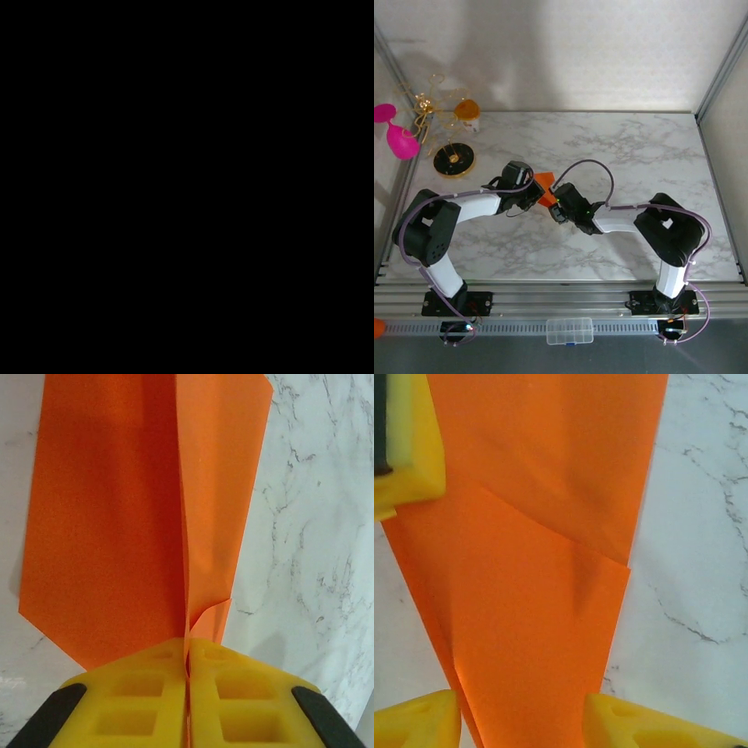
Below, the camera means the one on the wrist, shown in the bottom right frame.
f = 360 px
[INFO] depth of the paper at (539,588) (cm): 11.9
[INFO] the surface at (401,710)–the paper at (539,588) distance (cm): 5.7
[INFO] the surface at (514,489) distance from the surface at (525,387) (cm): 4.6
[INFO] closest between the surface at (519,388) and the surface at (401,710): surface at (401,710)
